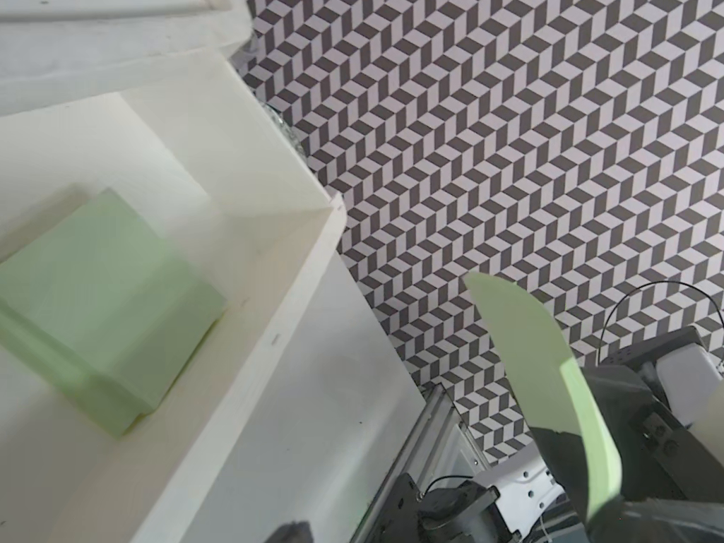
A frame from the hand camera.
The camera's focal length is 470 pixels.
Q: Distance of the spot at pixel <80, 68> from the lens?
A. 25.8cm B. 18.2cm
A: B.
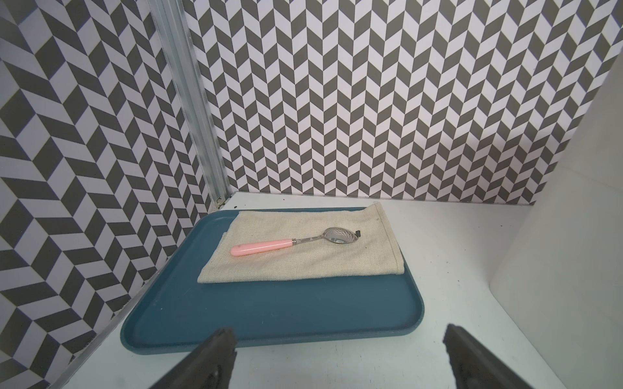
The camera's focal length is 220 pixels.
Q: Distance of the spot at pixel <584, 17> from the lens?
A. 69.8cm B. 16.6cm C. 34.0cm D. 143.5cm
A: C.
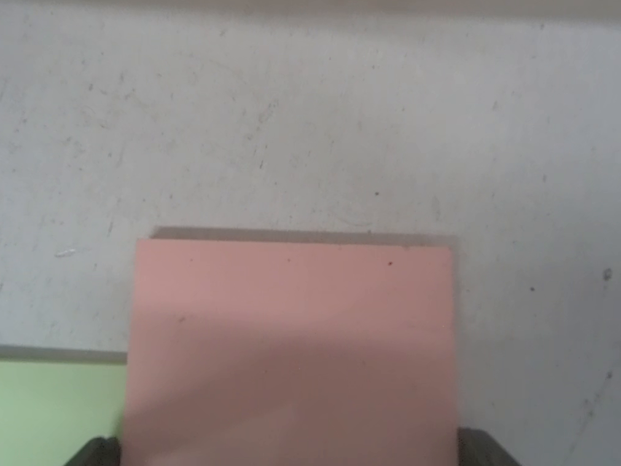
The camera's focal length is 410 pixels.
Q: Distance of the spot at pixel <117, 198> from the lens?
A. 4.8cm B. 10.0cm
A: B.
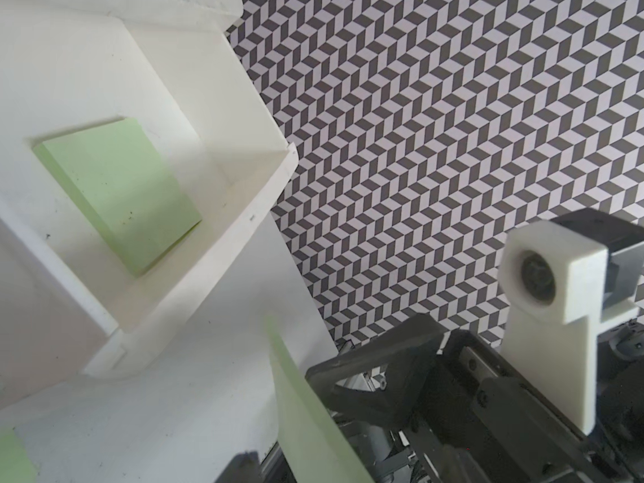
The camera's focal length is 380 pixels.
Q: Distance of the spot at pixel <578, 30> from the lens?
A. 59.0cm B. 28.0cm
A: A.
